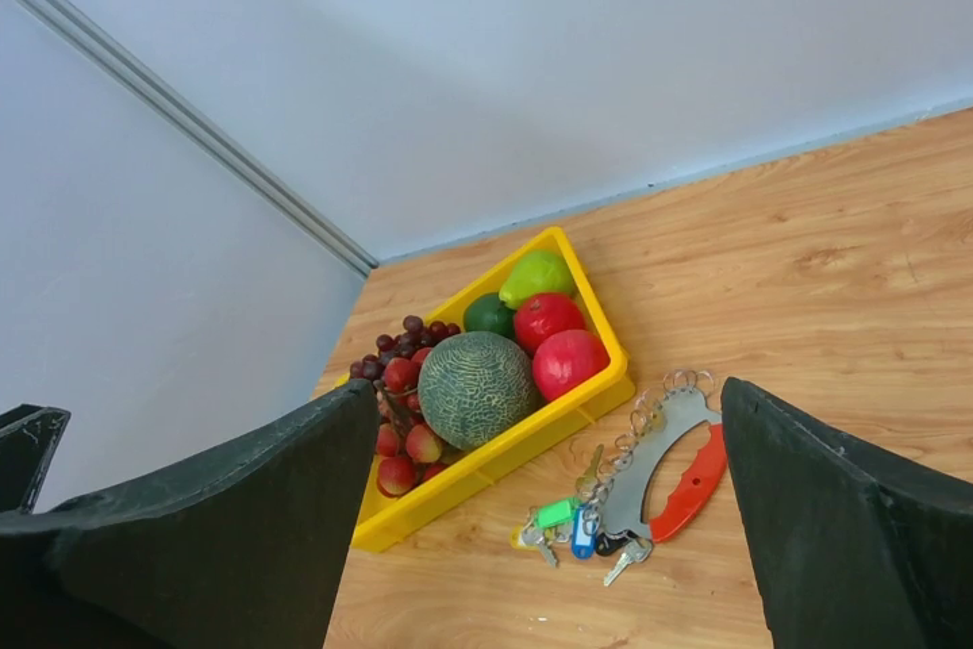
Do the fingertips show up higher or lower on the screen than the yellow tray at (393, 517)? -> Higher.
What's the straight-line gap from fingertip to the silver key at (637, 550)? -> 0.373 m.
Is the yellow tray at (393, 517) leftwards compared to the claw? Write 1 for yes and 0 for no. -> 1
